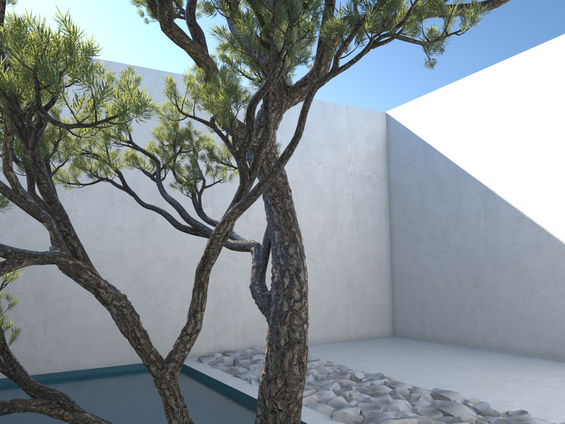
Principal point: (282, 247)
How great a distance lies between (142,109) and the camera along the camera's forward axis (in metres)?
0.82

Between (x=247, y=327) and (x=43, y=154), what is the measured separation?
3451 mm

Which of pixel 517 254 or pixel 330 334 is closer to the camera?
pixel 517 254

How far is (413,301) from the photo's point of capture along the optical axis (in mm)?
5622

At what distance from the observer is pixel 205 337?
15.6 ft

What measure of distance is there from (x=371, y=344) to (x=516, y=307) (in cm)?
152

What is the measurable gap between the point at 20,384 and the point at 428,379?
276 cm

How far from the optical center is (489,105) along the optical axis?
15.6 feet

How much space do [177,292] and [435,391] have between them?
101 inches

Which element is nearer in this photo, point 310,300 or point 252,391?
point 252,391

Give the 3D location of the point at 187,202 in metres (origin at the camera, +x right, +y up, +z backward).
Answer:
(-0.92, 0.44, -4.74)

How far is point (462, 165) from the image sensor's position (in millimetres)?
5037

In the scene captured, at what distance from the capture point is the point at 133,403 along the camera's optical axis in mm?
3239

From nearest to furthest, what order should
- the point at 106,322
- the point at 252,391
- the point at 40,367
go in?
the point at 252,391 < the point at 40,367 < the point at 106,322

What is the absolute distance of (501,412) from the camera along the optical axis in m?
2.61

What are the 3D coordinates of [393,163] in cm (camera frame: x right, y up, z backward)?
(135, 102, -594)

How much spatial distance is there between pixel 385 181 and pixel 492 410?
3.77 meters

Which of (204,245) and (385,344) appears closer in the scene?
(204,245)

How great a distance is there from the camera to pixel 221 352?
4.82 m

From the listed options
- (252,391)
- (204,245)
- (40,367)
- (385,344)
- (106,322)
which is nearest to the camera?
(252,391)

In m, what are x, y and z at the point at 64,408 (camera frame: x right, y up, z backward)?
(-0.70, -0.52, -1.57)

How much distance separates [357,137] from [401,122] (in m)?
0.55

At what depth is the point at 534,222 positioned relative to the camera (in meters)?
4.34
